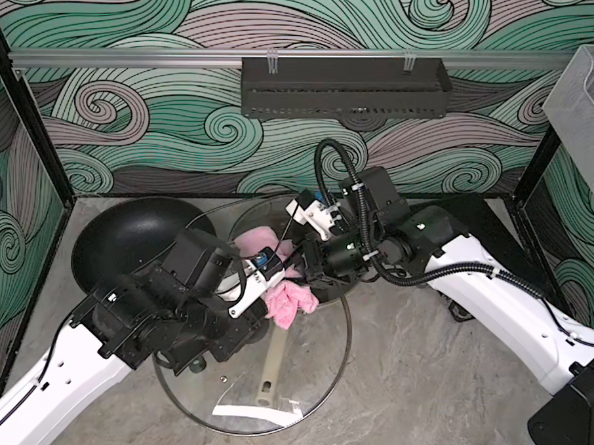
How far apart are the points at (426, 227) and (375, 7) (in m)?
0.55
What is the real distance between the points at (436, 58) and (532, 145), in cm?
38.9
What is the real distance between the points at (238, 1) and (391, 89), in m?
0.35
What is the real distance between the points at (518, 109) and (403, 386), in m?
0.68
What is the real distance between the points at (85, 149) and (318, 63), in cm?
60.8
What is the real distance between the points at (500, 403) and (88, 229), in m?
0.92
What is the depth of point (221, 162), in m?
1.19
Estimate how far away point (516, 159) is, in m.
1.19
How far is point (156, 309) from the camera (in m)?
0.46
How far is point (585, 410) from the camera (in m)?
0.43
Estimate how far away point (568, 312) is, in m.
1.07
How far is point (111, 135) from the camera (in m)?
1.16
